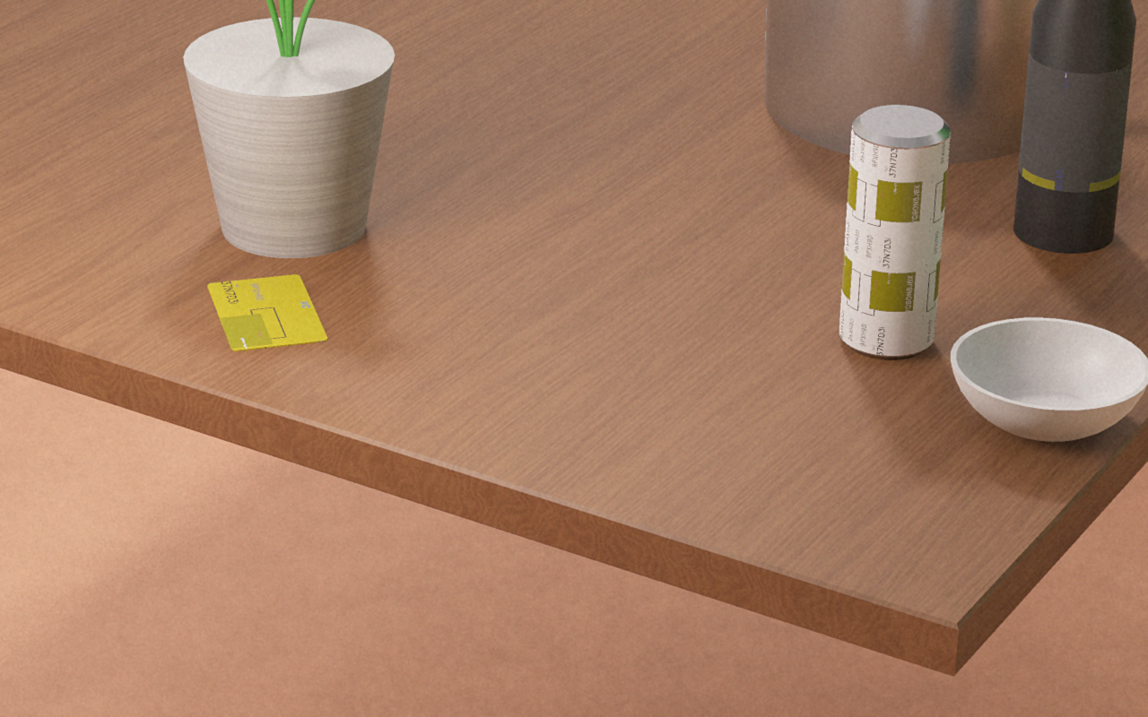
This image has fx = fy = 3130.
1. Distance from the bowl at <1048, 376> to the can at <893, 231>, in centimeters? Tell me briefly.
The distance is about 12 cm.
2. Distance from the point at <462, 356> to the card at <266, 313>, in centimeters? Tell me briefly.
The distance is about 12 cm.
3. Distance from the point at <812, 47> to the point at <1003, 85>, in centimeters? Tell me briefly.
The distance is about 12 cm.
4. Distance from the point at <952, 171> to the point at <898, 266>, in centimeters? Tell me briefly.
The distance is about 28 cm.
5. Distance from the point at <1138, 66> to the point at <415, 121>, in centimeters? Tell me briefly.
The distance is about 50 cm.
